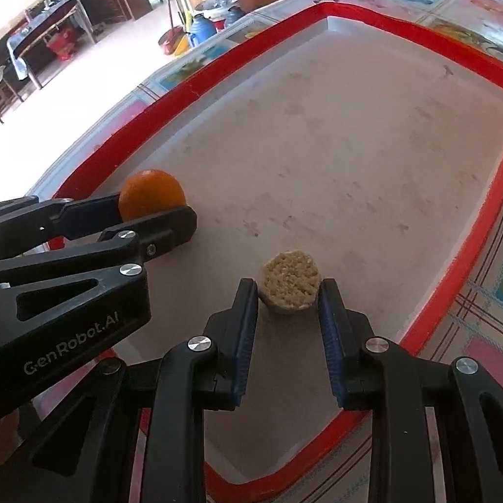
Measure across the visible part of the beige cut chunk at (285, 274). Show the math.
Actual size ~ 2.3 cm
Edge pixels: (279, 254), (298, 311)
Size in the image = sqrt((298 - 279)**2 + (311 - 254)**2) = 60 px
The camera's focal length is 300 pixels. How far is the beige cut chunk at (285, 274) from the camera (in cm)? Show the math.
Depth = focal length * actual size / size in the image = 300 * 2.3 / 60 = 11.5 cm
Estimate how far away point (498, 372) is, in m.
0.097
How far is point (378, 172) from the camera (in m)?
0.159
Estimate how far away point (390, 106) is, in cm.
18.5
